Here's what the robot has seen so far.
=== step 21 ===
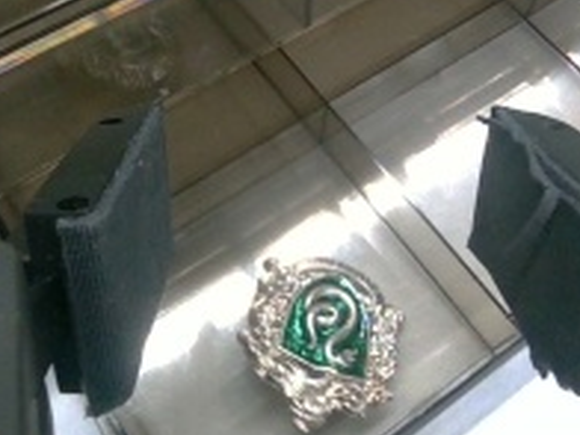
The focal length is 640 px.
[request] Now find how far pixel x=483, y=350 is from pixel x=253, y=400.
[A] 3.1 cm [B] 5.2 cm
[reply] [B]
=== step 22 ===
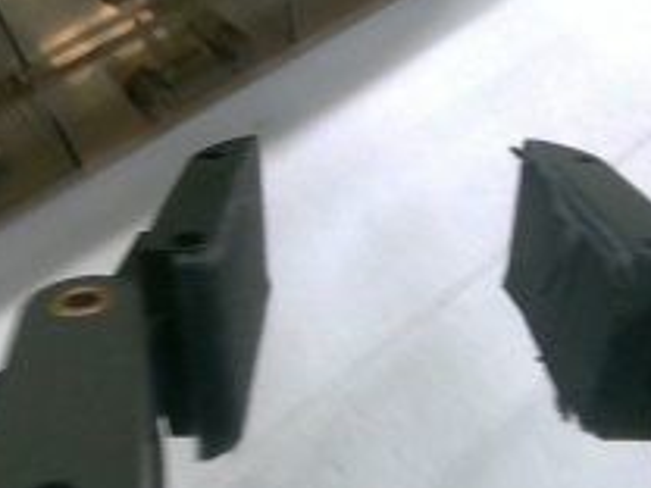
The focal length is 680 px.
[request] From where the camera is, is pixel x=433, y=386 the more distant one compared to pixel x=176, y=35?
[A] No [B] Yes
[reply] [A]
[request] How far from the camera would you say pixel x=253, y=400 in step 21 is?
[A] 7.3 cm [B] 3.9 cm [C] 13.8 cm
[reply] [C]
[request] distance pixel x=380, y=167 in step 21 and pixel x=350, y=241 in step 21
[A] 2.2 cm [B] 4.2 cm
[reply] [A]
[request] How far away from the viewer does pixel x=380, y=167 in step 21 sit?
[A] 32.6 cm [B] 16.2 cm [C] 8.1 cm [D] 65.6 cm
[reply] [B]
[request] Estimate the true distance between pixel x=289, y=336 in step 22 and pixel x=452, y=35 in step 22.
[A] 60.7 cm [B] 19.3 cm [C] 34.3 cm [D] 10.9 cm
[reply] [D]
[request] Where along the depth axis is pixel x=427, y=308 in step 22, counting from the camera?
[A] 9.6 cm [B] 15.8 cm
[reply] [B]
